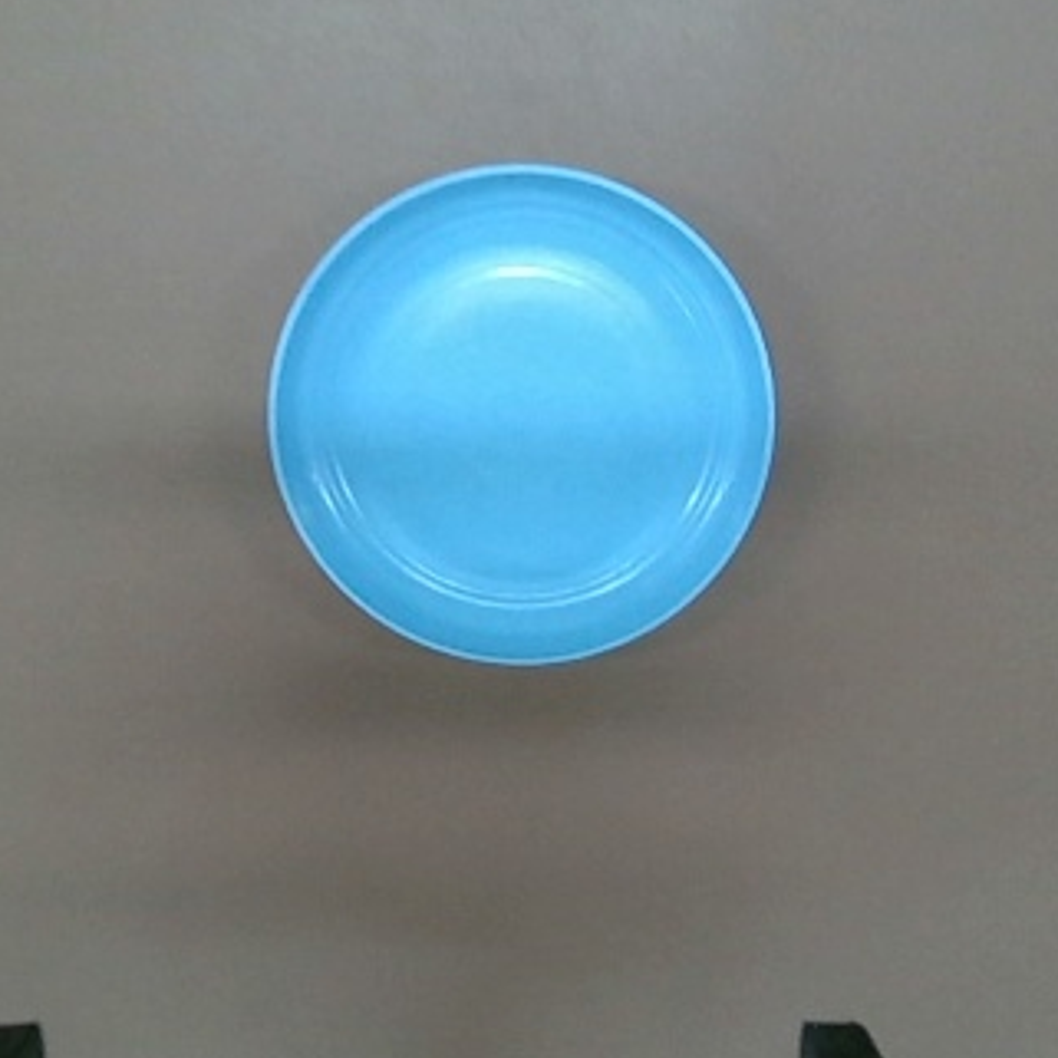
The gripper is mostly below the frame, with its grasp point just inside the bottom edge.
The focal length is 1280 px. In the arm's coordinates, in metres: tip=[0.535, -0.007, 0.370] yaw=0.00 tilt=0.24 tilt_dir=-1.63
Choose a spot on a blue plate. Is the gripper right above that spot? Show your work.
Blue plate: at (525, 410)
Where the gripper would land: (492, 425)
Offset right in the picture ≈ 0.013 m
Offset up in the picture ≈ 0.006 m
Picture right, in the arm's axes = (cos(yaw), sin(yaw)) = (cos(0.00), sin(0.00)) = (1.000, 0.000)
Picture up, in the arm's axes = (-sin(yaw), cos(yaw)) = (0.000, 1.000)
Move = offset right × picture right + offset up × picture up = 0.013 × (1.000, 0.000) + 0.006 × (0.000, 1.000) = (0.013, 0.006) m
Target = tip + move = (0.535, -0.007) + (0.013, 0.006) = (0.548, -0.001) m
Distance to move = √(0.013² + 0.006²) = 0.014 m
Lined up (within 0.02 m)? 0.014 < 0.02, so yes
